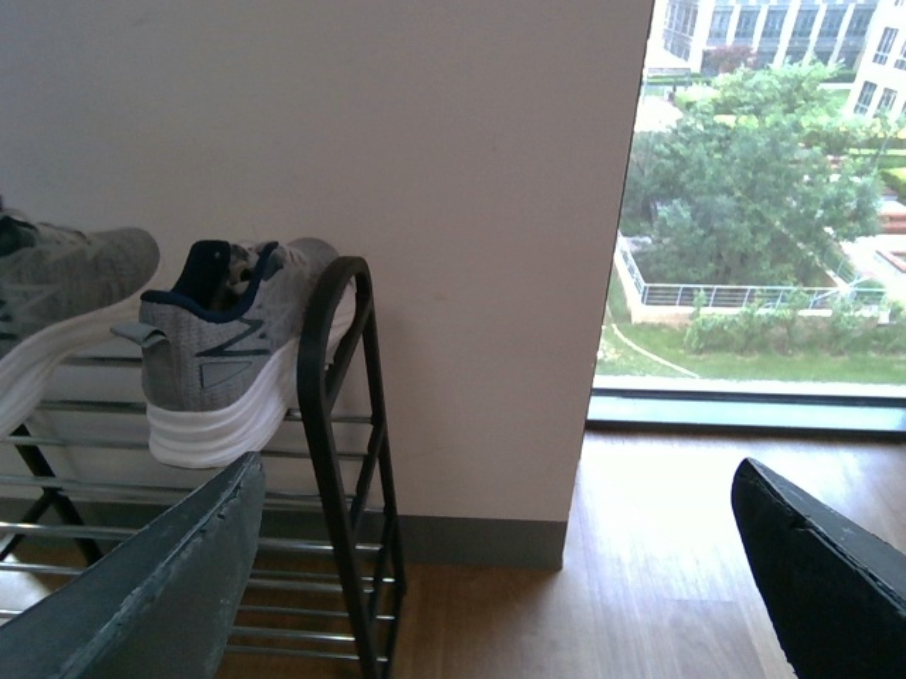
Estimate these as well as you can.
> Sweeping your eyes across from the left edge, would the sneaker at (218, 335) be seen before or after the midpoint?
Before.
> Would rotating the camera to the left push the sneaker further from the centre of view?
No.
